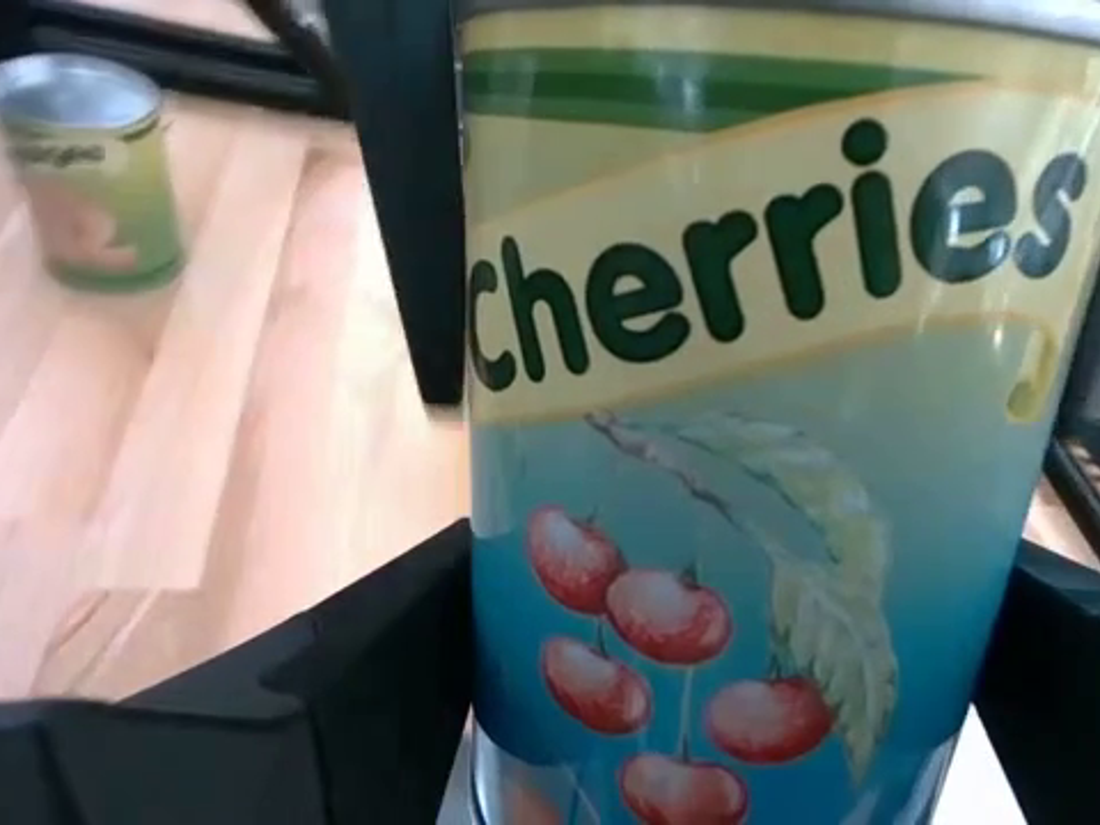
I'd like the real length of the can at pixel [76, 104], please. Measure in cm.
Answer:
roughly 11.5 centimetres
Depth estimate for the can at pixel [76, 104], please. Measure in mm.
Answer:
roughly 349 millimetres
